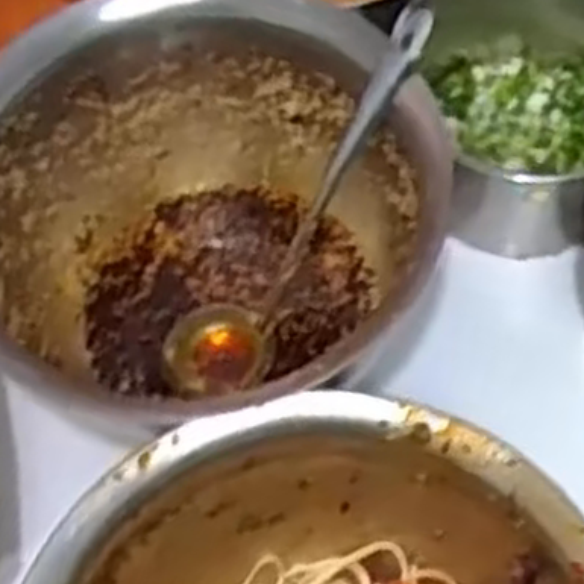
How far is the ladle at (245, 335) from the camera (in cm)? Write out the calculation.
Opposite edges: (433, 17), (168, 383)
True span ≈ 27.8 cm
Apparent span = √((433 - 168)² + (383 - 17)²) = 452 px
Focal length ≈ 1150 px
Depth = focal length × true span / apparent span = 1150 × 27.8 / 452 = 70.7 cm
